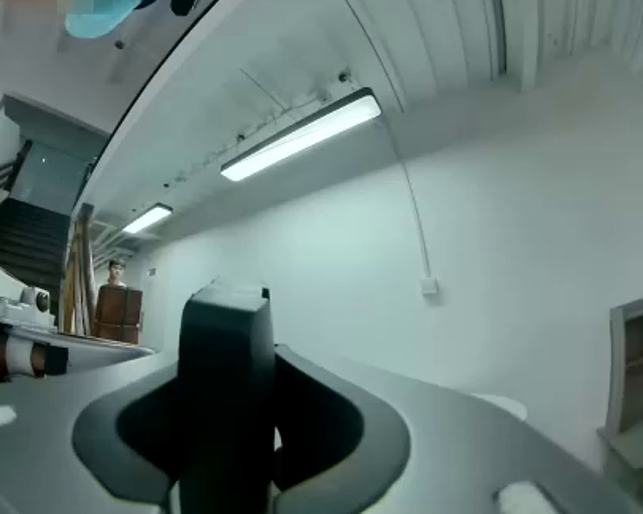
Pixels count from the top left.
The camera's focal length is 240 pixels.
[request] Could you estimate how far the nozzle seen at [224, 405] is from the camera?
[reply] 0.066 metres
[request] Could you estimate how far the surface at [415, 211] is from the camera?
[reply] 1.634 metres
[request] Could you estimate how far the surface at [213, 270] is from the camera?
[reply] 2.633 metres
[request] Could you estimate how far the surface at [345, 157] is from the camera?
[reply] 1.968 metres
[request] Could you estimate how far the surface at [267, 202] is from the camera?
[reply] 2.351 metres
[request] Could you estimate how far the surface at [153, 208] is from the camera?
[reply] 2.230 metres
